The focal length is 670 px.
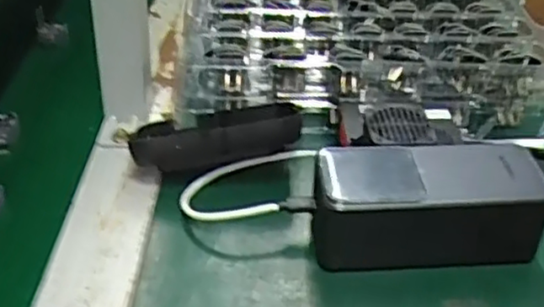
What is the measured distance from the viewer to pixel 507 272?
15.27 inches

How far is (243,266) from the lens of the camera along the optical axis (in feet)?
1.28

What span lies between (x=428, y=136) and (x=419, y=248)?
73mm

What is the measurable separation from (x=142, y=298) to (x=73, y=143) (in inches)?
7.74

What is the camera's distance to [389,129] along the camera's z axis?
42.1cm

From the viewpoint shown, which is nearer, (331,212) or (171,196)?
(331,212)

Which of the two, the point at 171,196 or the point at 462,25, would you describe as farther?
the point at 462,25

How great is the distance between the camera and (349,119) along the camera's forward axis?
17.81 inches

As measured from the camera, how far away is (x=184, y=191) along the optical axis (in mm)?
435

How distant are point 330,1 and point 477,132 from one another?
0.548ft

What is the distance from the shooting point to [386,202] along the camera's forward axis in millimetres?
359

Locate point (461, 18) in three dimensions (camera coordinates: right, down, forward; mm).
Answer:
(151, -108, 530)

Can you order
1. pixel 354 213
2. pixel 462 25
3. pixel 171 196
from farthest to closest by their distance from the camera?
1. pixel 462 25
2. pixel 171 196
3. pixel 354 213

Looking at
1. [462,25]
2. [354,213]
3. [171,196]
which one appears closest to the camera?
[354,213]

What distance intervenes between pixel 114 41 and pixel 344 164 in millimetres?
186

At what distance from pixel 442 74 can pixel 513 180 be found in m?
0.12

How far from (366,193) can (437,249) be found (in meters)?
0.06

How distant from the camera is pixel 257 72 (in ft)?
1.53

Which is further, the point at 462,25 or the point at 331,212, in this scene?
the point at 462,25

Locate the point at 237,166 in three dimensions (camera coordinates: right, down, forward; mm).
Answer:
(-22, 8, 439)

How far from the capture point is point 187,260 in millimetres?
388

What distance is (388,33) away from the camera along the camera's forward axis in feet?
1.67

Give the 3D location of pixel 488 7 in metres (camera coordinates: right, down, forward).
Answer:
(0.178, -0.120, 0.545)
